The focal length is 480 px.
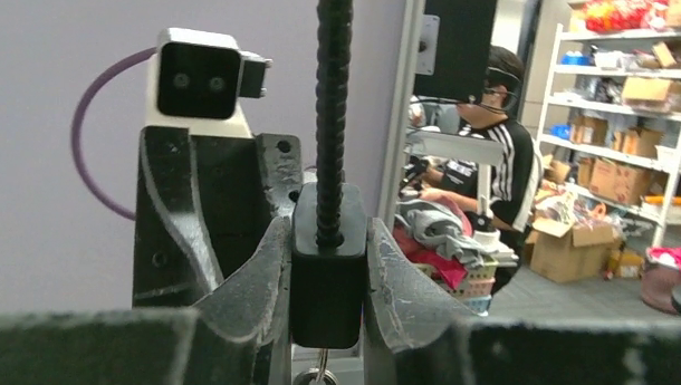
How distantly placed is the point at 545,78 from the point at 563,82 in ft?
0.57

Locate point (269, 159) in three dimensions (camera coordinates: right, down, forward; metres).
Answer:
(-0.035, -0.016, 0.234)

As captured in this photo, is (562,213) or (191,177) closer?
(191,177)

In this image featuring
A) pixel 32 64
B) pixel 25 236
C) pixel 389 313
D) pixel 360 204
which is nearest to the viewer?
pixel 389 313

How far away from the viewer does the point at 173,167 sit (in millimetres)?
211

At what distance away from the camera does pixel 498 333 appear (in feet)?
0.13

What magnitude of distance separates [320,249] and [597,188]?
4.72m

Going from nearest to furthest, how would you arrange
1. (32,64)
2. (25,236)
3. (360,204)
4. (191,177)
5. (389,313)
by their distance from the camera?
(389,313), (360,204), (191,177), (32,64), (25,236)

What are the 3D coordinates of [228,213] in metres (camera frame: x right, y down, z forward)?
(-0.054, 0.010, 0.233)

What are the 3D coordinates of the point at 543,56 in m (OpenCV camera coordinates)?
(1.998, -1.345, 4.656)

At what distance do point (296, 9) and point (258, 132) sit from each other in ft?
0.65

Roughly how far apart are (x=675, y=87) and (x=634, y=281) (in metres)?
1.52

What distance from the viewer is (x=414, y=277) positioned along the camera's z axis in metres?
0.10

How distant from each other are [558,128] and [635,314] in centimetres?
209.6

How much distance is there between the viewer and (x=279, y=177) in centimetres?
22.9

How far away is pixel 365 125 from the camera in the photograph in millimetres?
796

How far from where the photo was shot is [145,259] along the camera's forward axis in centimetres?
20.8

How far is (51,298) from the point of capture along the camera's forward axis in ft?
2.41

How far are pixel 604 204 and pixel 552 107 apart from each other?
1192 mm

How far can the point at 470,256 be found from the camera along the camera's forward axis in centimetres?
87.0

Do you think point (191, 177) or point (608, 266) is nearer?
point (191, 177)

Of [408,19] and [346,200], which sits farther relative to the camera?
[408,19]

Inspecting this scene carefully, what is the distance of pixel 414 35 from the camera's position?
747 millimetres
